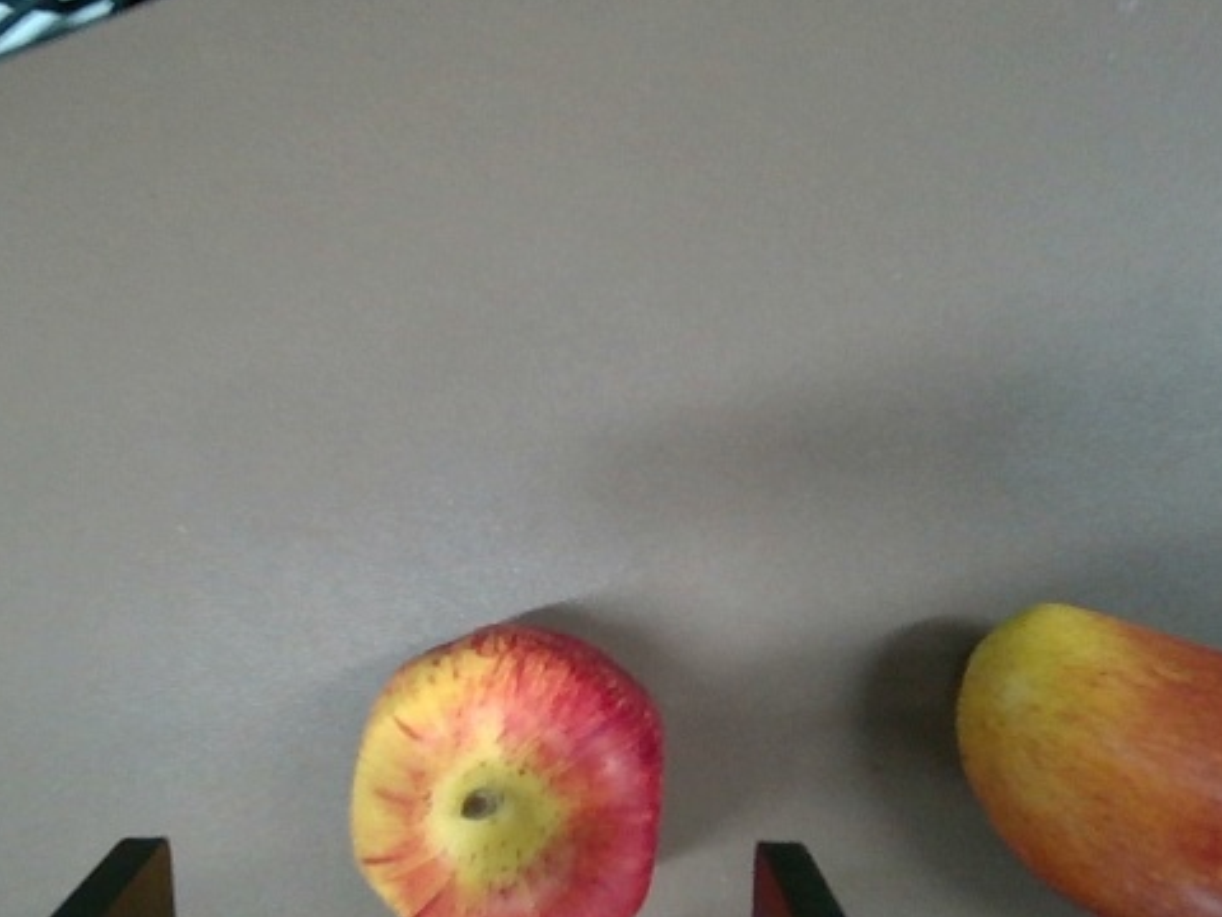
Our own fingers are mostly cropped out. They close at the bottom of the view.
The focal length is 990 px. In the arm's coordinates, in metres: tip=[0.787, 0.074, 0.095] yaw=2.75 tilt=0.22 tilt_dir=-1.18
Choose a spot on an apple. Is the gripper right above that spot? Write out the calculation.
Apple: at (510, 796)
Where the gripper would land: (500, 843)
Gap right in the image ≈ 0.002 m
Gap up in the image ≈ 0.010 m
Image right, in the arm's axes = (cos(yaw), sin(yaw)) = (cos(2.75), sin(2.75)) = (-0.924, 0.382)
Image up, in the arm's axes = (-sin(yaw), cos(yaw)) = (-0.382, -0.924)
Move = gap right * image right + gap up * image up = 0.002 * (-0.924, 0.382) + 0.010 * (-0.382, -0.924) = (-0.006, -0.008) m
New position = tip + move = (0.787, 0.074) + (-0.006, -0.008) = (0.781, 0.066) m
Length of the move = sqrt((-0.006)^2 + (-0.008)^2) = 0.010 m
Lined up (within 0.02 m)? 0.010 < 0.02, so yes
